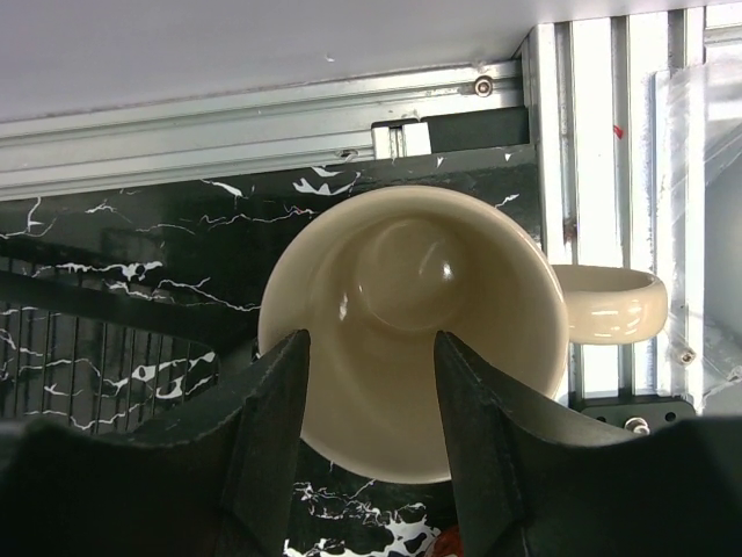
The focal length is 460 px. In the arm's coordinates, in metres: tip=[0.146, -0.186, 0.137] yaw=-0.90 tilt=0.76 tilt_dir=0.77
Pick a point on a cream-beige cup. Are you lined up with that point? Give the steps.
Cream-beige cup: at (402, 263)
Going straight down, the gripper lands at: (393, 294)
Error right in the picture ≈ 0.006 m
Error up in the picture ≈ 0.017 m
Picture right, in the arm's axes = (cos(yaw), sin(yaw)) = (cos(-0.90), sin(-0.90)) = (0.622, -0.783)
Picture up, in the arm's axes = (-sin(yaw), cos(yaw)) = (0.783, 0.622)
Move = error right * picture right + error up * picture up = 0.006 * (0.622, -0.783) + 0.017 * (0.783, 0.622) = (0.017, 0.006) m
Goal = tip + move = (0.146, -0.186) + (0.017, 0.006) = (0.163, -0.180) m
Length of the move = sqrt(0.017^2 + 0.006^2) = 0.018 m
Lined up (within 0.02 m)? 0.018 < 0.02, so yes
